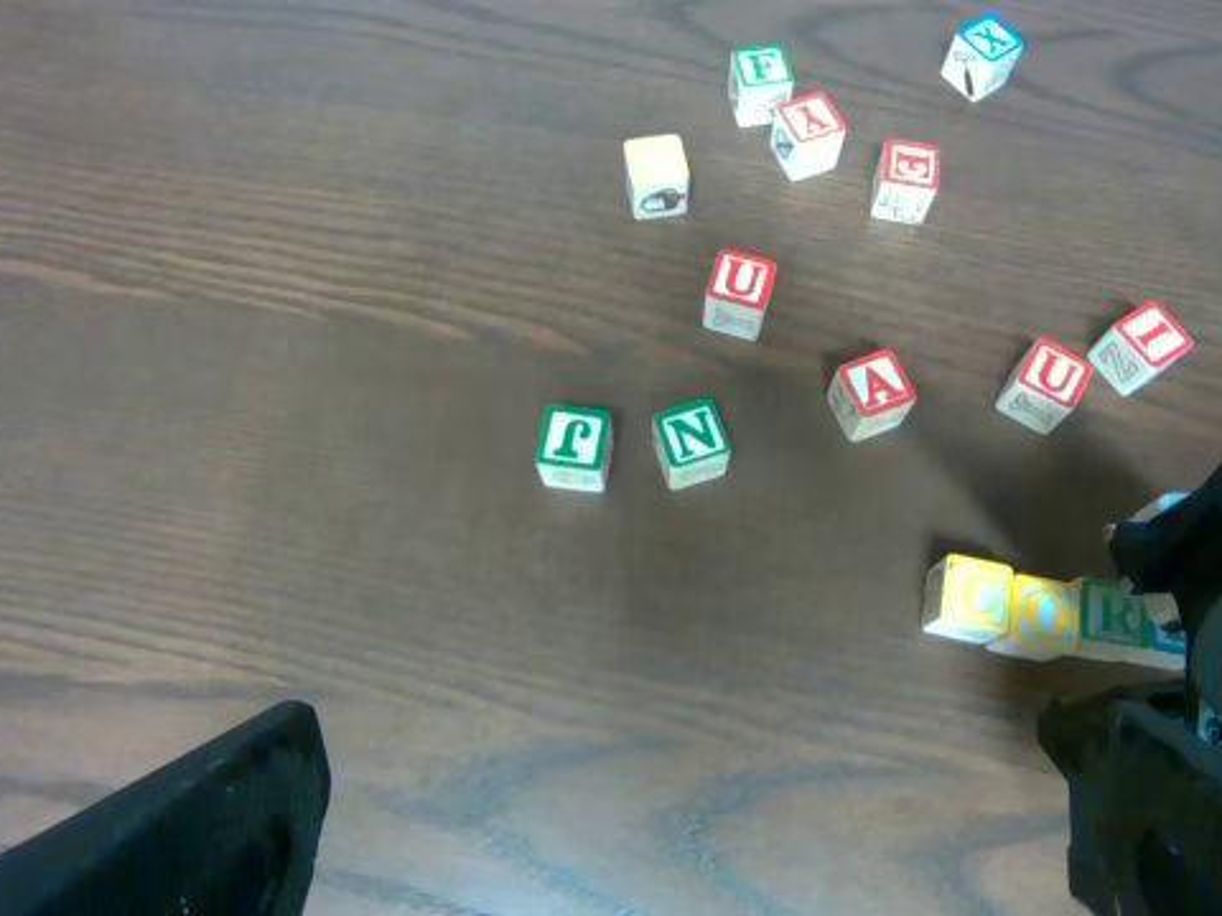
Do you know how wide the green-lettered cube at pixel (579, 431) is?
31 mm
depth of the green-lettered cube at pixel (579, 431)
375 mm
